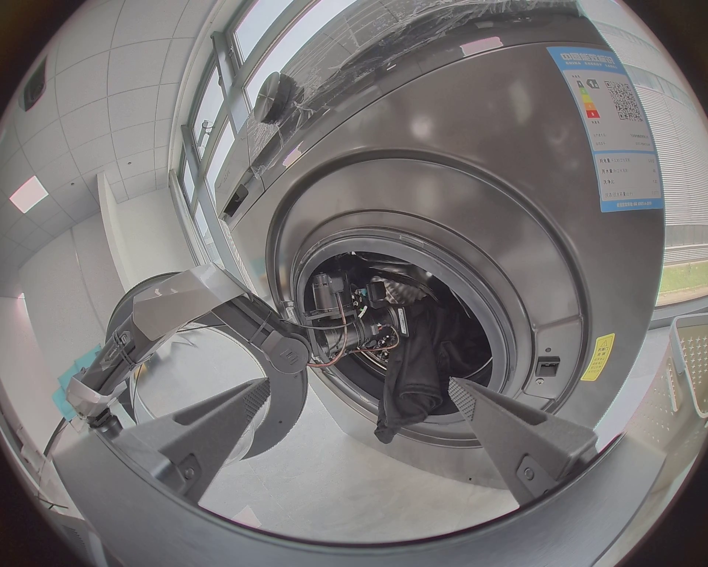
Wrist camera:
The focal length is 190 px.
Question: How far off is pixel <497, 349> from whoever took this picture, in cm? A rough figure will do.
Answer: About 15 cm

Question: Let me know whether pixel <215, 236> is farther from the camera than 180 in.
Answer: No

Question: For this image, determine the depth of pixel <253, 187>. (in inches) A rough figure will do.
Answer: About 9 in

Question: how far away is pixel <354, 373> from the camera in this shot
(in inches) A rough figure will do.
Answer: About 14 in

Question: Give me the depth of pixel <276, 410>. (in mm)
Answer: About 359 mm

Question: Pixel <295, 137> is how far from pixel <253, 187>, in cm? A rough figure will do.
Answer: About 12 cm

